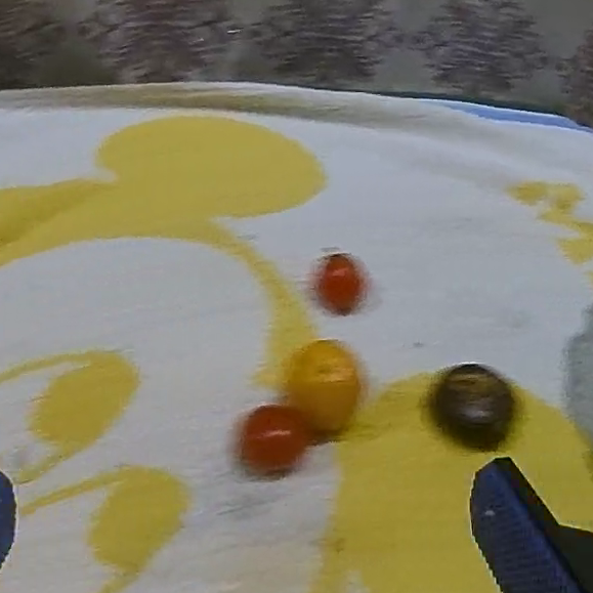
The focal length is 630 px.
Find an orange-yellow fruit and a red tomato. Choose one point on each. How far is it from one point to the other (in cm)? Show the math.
Orange-yellow fruit: at (324, 383), depth ≈ 24.4 cm
Red tomato: at (272, 439), depth ≈ 23.7 cm
Gap in the image plane ≈ 2.9 cm
Depth gap = 24.4 - 23.7 = 0.7 cm
Total distance = √(gap in the image plane² + depth gap²) = √(2.9² + 0.7²) = 3.0 cm
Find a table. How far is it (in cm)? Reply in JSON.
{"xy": [45, 337], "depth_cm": 29.0}
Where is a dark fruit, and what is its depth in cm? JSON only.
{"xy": [472, 406], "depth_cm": 25.6}
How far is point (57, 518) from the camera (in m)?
0.223
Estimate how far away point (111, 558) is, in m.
0.214
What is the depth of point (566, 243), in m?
0.368
